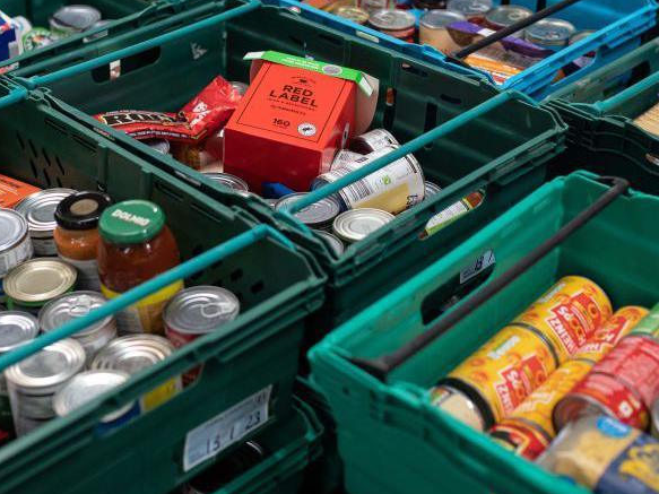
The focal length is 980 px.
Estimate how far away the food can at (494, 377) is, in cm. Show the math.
Opposite edges: (451, 415), (544, 337)
Actual size ~ 21.8 cm
Size in pixels = sqrt((544 - 451)**2 + (415 - 337)**2) = 121 px
Depth = focal length * actual size / size in pixels = 980 * 21.8 / 121 = 176.6 cm
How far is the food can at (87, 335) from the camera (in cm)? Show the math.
Opposite edges: (39, 322), (116, 322)
Actual size ~ 15.0 cm
Size in pixels = 116 - 39 = 77 px
Depth = focal length * actual size / size in pixels = 980 * 15.0 / 77 = 190.9 cm
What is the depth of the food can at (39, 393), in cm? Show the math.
Opposite edges: (9, 405), (84, 363)
Actual size ~ 15.2 cm
Size in pixels = sqrt((84 - 9)**2 + (405 - 363)**2) = 86 px
Depth = focal length * actual size / size in pixels = 980 * 15.2 / 86 = 173.2 cm
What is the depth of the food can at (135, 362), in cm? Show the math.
Opposite edges: (113, 339), (178, 393)
Actual size ~ 15.8 cm
Size in pixels = sqrt((178 - 113)**2 + (393 - 339)**2) = 85 px
Depth = focal length * actual size / size in pixels = 980 * 15.8 / 85 = 182.2 cm
